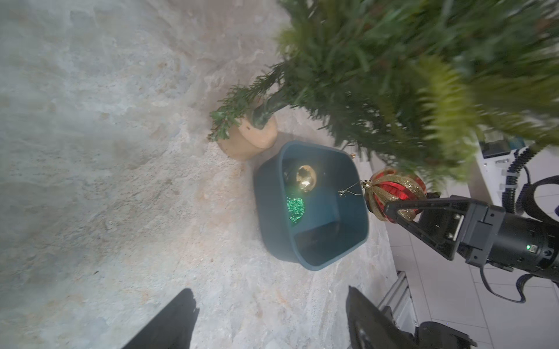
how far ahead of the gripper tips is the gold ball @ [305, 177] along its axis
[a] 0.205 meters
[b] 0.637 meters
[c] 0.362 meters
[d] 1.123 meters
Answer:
[a] 0.205 meters
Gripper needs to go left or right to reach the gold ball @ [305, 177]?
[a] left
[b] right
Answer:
[b] right
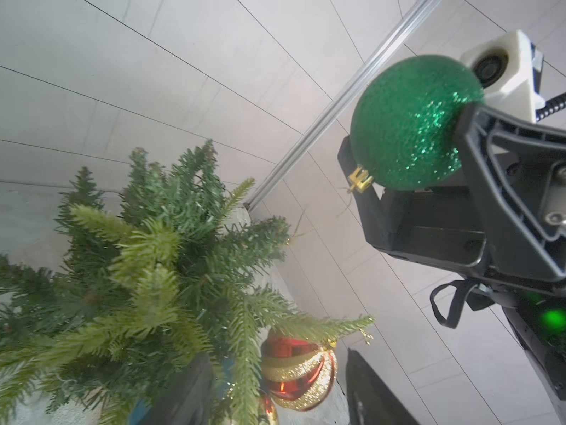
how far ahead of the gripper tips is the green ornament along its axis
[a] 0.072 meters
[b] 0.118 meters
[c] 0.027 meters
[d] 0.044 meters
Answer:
[d] 0.044 meters
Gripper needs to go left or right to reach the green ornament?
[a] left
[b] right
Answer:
[b] right
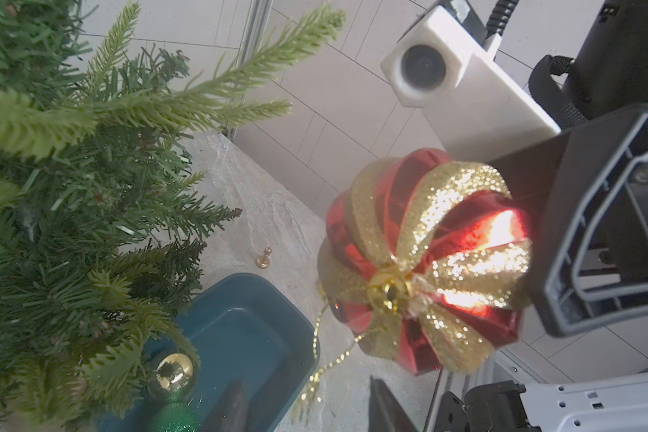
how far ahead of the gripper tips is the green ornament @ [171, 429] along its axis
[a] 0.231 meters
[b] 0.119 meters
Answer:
[b] 0.119 meters
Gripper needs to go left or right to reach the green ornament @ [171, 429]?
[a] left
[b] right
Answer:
[a] left
